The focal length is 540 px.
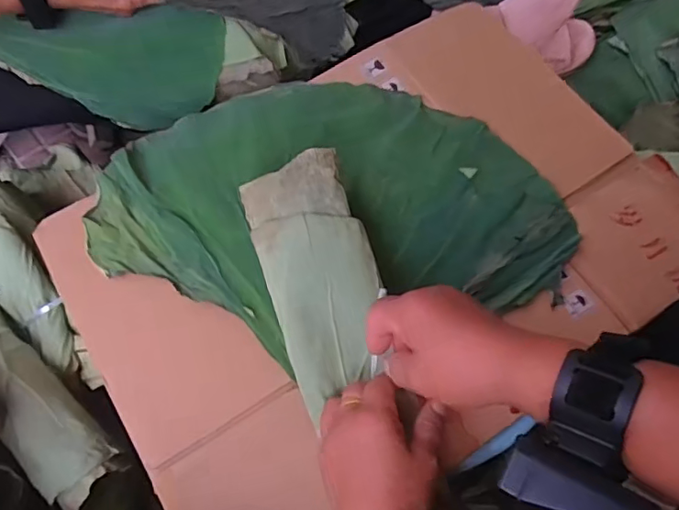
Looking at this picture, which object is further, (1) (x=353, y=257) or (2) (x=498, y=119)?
(2) (x=498, y=119)

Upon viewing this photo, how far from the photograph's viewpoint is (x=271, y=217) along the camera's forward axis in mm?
444

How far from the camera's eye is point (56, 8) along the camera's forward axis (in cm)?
54.4

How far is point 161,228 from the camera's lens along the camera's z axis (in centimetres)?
51.0

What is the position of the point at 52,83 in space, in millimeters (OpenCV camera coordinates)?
(-309, -186, 584)

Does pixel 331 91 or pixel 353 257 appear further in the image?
pixel 331 91

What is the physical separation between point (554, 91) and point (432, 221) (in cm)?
19.5

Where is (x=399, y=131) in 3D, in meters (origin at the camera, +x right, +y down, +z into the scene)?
(0.061, -0.125, 0.547)

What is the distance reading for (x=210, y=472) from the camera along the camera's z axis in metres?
0.422

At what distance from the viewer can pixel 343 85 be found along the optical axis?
56.2 cm

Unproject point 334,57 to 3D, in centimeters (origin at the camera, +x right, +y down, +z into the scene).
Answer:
(-0.7, -25.6, 70.0)

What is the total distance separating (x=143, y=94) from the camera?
618 millimetres

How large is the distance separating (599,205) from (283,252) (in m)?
0.310

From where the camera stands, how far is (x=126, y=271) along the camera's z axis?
490 mm

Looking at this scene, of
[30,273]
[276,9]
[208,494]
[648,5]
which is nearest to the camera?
[208,494]

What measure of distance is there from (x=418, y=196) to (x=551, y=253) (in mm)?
133

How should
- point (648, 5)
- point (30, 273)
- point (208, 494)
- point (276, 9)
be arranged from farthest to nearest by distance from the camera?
point (648, 5), point (276, 9), point (30, 273), point (208, 494)

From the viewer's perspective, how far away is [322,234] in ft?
1.440

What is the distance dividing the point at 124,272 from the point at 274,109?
221 millimetres

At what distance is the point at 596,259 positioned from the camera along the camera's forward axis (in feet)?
1.644

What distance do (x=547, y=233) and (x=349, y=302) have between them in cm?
20.1

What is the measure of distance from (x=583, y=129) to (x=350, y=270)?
0.958 feet

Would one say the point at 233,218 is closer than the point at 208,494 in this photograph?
No
